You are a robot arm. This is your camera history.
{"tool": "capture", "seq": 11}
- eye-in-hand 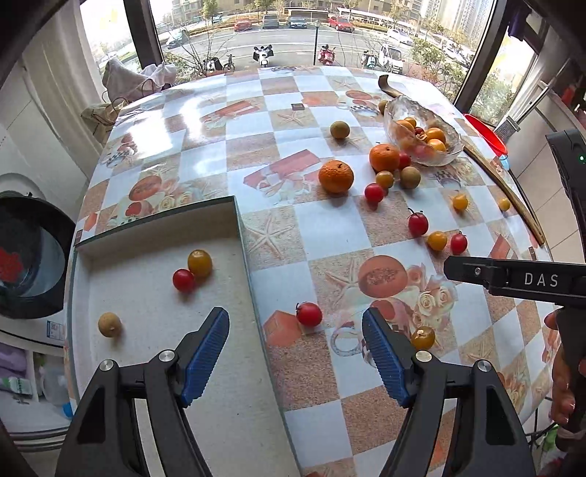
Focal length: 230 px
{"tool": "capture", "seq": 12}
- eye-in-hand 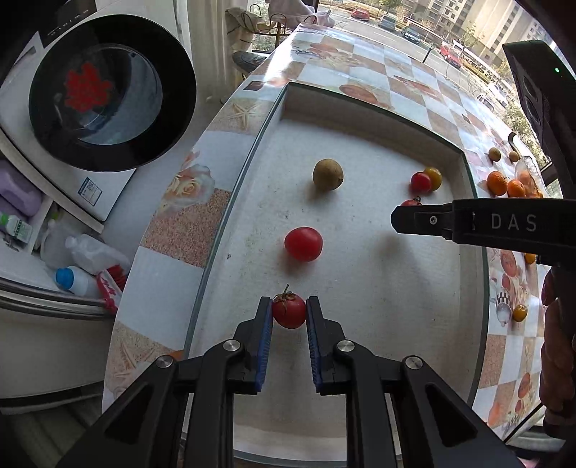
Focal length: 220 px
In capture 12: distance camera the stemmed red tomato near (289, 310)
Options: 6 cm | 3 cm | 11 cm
11 cm

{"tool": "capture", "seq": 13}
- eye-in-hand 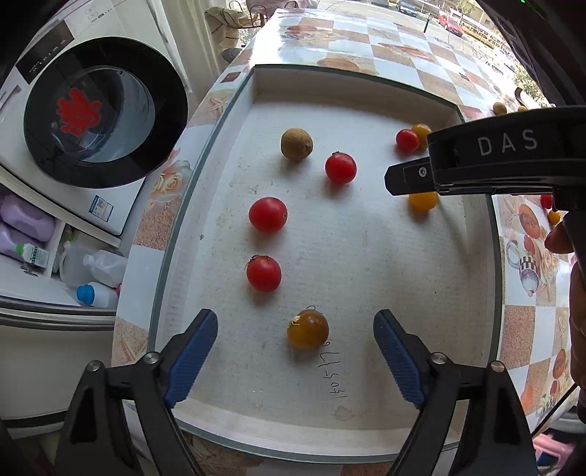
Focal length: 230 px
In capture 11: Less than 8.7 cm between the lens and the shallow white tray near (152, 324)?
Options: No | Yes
No

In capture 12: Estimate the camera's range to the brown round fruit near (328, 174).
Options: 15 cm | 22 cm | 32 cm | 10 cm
15 cm

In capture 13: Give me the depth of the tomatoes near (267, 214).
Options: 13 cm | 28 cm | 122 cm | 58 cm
13 cm

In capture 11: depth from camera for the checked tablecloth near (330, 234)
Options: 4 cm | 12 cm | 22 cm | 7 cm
22 cm

